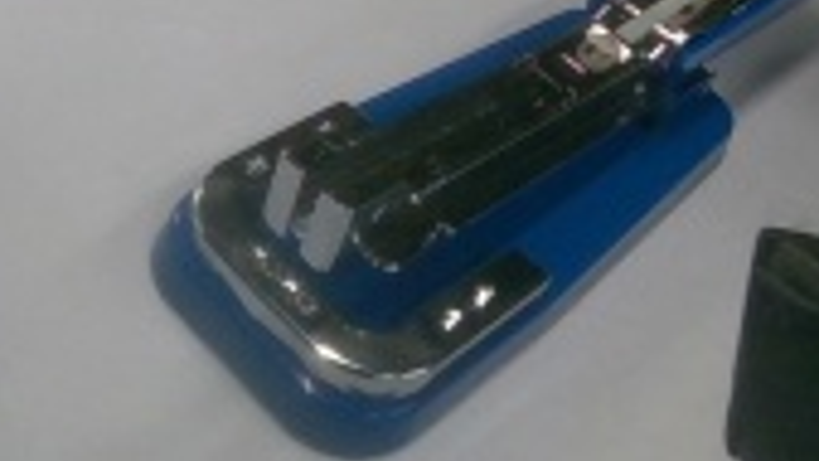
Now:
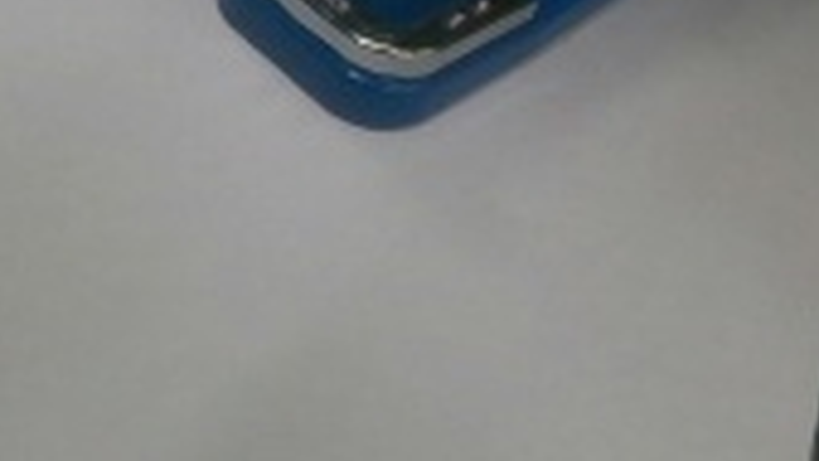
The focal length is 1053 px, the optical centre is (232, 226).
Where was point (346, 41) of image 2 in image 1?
[314, 353]
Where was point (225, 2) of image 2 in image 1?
[160, 270]
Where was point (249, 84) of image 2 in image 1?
[192, 396]
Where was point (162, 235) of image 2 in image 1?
out of view
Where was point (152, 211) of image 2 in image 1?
out of view
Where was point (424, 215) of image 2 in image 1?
out of view
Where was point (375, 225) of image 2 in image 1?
out of view
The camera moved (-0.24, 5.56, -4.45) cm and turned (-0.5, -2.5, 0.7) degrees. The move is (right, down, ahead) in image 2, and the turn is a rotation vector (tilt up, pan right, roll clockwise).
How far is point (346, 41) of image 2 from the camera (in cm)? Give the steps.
In image 1: (314, 353)
Lens distortion: small
With the camera's turn undone = (314, 353) rotated by (0.5, 2.5, -0.7) degrees = (362, 343)
Shift in y = 343 - 41 = 302 px
Pixels from centre = 343 - 226 = 117 px
Depth = (focal length × move down - pixels from centre × move ahead) / shift = (1053 × 5.56 - 117 × (-4.45)) / 302 = (5854.68 - (-520.65)) / 302 = 6375.33 / 302 = 21.1 cm
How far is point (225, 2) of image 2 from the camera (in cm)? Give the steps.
In image 1: (160, 270)
Lens distortion: small
With the camera's turn undone = (160, 270) rotated by (0.5, 2.5, -0.7) degrees = (207, 261)
Shift in y = 261 - 2 = 259 px
Pixels from centre = 261 - 226 = 35 px
Depth = (focal length × move down - pixels from centre × move ahead) / shift = (1053 × 5.56 - 35 × (-4.45)) / 259 = (5854.68 - (-155.75)) / 259 = 6010.43 / 259 = 23.2 cm
